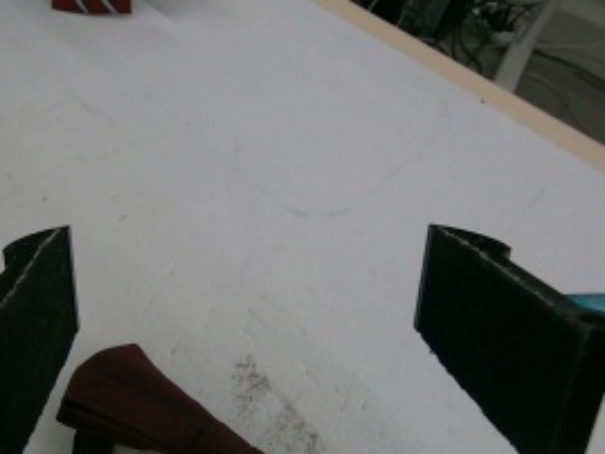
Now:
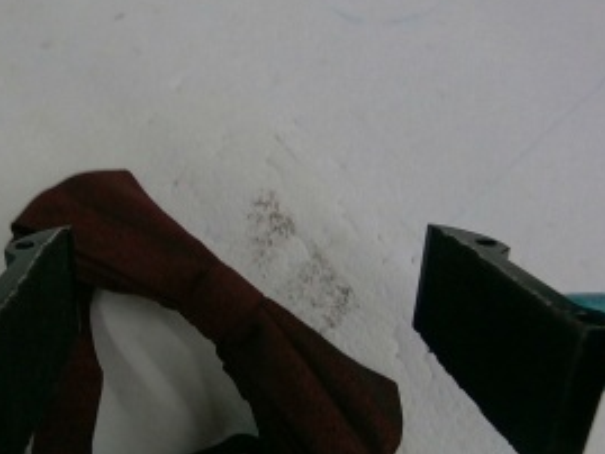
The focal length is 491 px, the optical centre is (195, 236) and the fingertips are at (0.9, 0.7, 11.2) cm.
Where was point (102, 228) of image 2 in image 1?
[126, 397]
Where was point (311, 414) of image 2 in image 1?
out of view
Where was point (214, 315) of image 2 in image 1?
out of view
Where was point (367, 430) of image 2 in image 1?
out of view
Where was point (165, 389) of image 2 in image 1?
out of view
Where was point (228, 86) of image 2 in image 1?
[209, 270]
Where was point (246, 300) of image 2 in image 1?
[236, 449]
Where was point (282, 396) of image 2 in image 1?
out of view
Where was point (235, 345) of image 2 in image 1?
out of view
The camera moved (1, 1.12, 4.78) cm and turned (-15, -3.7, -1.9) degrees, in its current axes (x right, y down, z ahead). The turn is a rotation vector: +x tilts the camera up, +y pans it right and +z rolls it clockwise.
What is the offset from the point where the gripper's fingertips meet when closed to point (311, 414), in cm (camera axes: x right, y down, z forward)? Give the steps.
Same point in image 1: out of view, so can't triangulate
Depth ~ 10.3 cm
Right of the camera = (x - centre x) * depth / focal length = (311 - 195) * 10.3 / 491 = 2.4 cm
Down from the camera = (y - centre y) * depth / focal length = (414 - 236) * 10.3 / 491 = 3.7 cm
Offset = (right, down, depth) - fingertips = (2.4, 3.7, 10.3) - (0.9, 0.7, 11.2) = (1.5, 3.0, -0.9) cm
Is that point where the fingertips would close? no
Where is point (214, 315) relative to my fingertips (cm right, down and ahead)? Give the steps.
Same point in image 1: out of view, so can't triangulate
Depth ~ 12.2 cm
Right of the camera = (x - centre x) * depth / focal length = (214 - 195) * 12.2 / 491 = 0.5 cm
Down from the camera = (y - centre y) * depth / focal length = (315 - 236) * 12.2 / 491 = 2.0 cm
Offset = (right, down, depth) - fingertips = (0.5, 2.0, 12.2) - (0.9, 0.7, 11.2) = (-0.4, 1.3, 1.0) cm
Is that point where the fingertips would close? maybe
